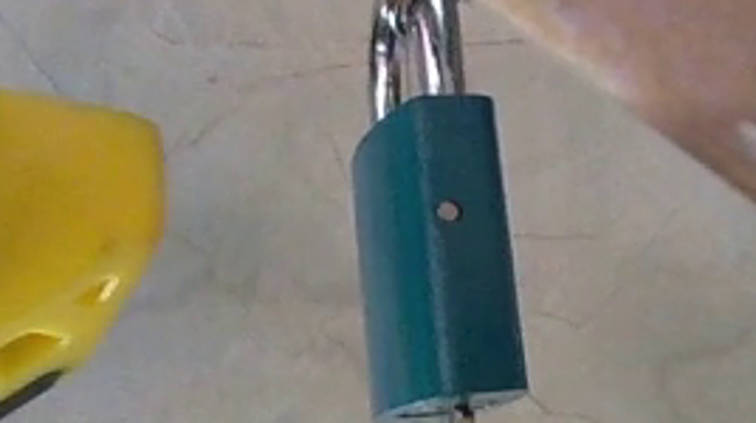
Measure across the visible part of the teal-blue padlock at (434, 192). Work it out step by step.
Physical size ≈ 1.3 cm
Edges: (356, 199), (502, 186)
Size in pixels = √((502 − 356)² + (199 − 186)²) = 147 px
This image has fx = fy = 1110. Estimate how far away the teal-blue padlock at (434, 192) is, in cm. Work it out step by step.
Depth = focal length × physical size / size in pixels = 1110 × 1.3 / 147 = 9.8 cm
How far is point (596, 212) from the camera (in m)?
0.150
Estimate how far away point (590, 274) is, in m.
0.149
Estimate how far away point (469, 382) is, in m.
0.086
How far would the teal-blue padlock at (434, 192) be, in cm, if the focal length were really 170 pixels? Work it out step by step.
Depth = focal length × physical size / size in pixels = 170 × 1.3 / 147 = 1.5 cm
